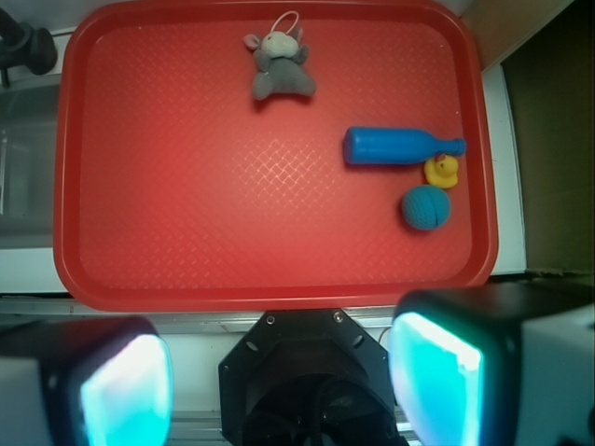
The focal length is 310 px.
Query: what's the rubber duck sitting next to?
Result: It's between the bottle and the ball, right up against the bottle's neck.
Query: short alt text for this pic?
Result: Overhead view of a few small toys on a tray, with a robot gripper at the bottom edge.
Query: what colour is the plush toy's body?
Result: grey
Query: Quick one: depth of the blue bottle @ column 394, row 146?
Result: About 10.9in
